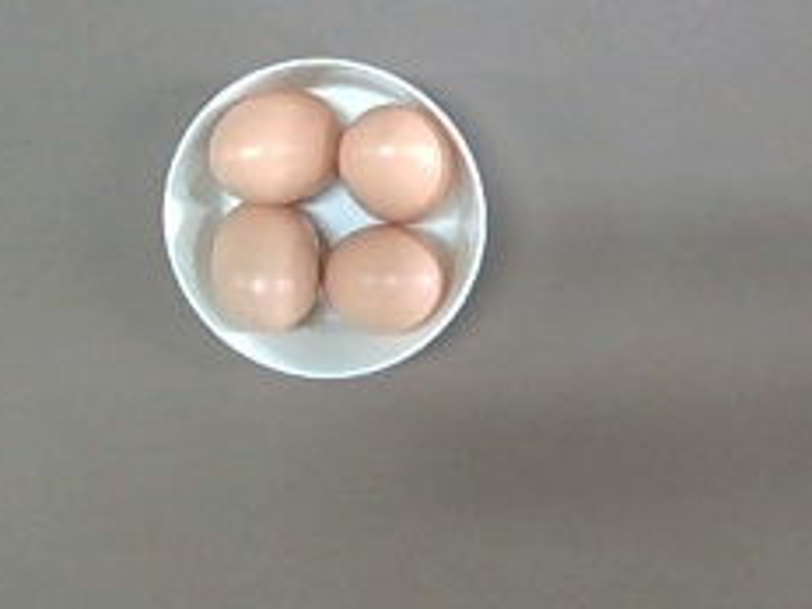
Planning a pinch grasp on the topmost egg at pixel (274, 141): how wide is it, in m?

0.045

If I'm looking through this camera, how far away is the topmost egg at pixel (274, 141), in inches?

19.4

